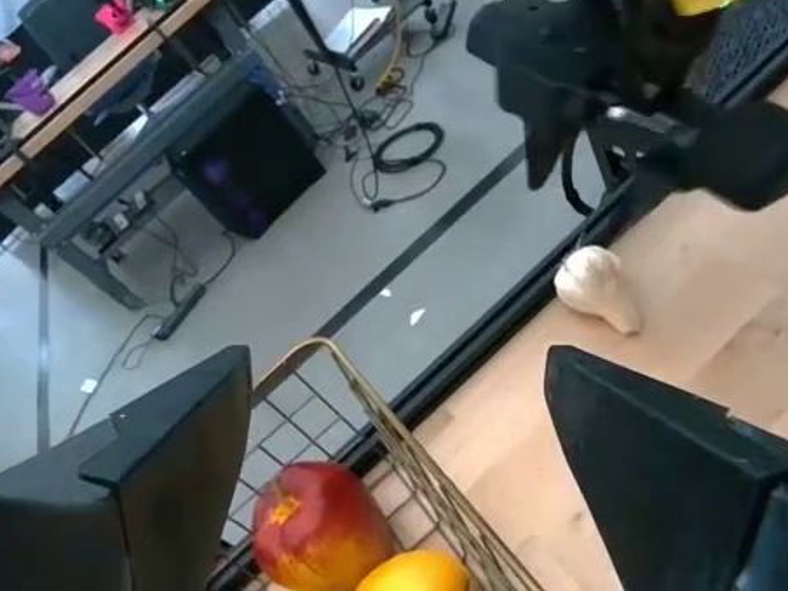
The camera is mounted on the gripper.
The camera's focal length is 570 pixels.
**Question:** With respect to the image's vertical axis, is the garlic displaced down or up from the red apple?
**Answer:** up

**Question:** gripper too close to the garlic. which way should it move sideways, left or right?
**Answer:** left

**Question:** What's the sideways direction that gets the gripper clear of the red apple?
**Answer:** right

